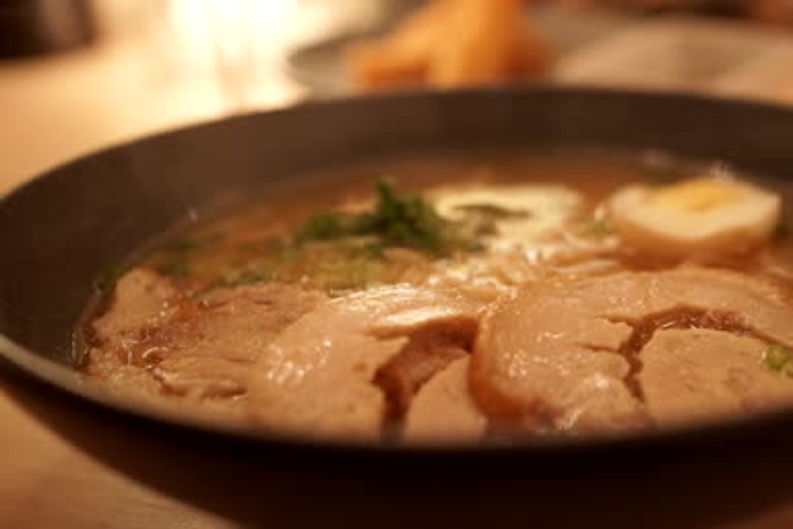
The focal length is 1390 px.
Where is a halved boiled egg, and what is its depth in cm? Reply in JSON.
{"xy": [694, 218], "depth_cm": 38.0}
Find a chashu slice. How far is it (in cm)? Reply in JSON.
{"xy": [618, 317], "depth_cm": 31.6}
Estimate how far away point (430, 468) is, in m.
0.242
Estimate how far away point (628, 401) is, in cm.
28.3
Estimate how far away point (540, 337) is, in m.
0.302
